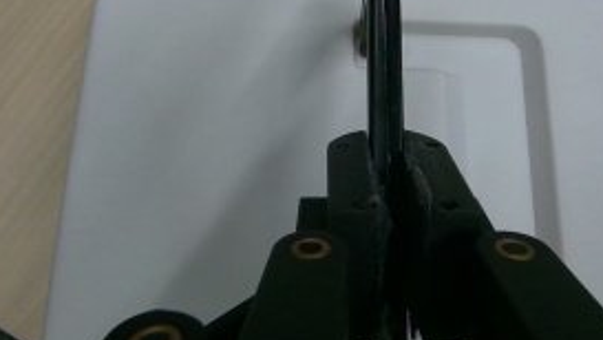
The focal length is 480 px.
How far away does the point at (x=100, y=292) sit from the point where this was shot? I'd estimate 17.4 centimetres.
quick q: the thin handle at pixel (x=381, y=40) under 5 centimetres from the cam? no
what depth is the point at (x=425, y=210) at Close to 8.2 centimetres.
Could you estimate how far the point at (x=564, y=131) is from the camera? It's 18.5 centimetres away.
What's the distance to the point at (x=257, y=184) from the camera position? Roughly 18.1 centimetres from the viewpoint.
